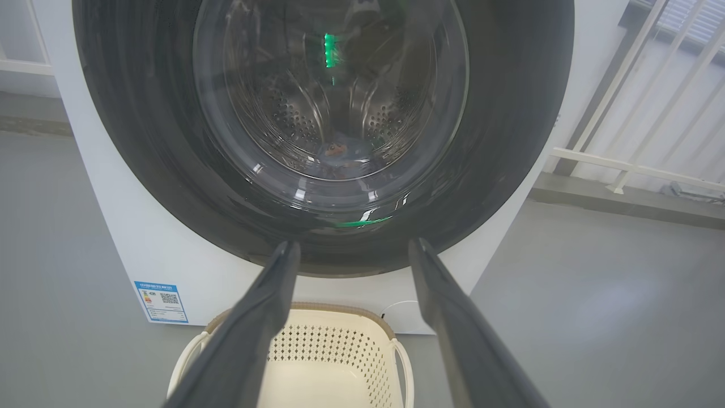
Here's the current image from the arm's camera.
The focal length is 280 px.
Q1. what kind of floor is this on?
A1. Smooth grey floor

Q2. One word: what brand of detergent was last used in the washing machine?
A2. Can't tell; the photo doesn't show that.

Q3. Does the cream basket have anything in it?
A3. The part of the basket in view looks empty.

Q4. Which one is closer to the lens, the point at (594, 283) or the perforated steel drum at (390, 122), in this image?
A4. perforated steel drum at (390, 122)

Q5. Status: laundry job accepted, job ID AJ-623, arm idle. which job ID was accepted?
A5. Job ID AJ-623

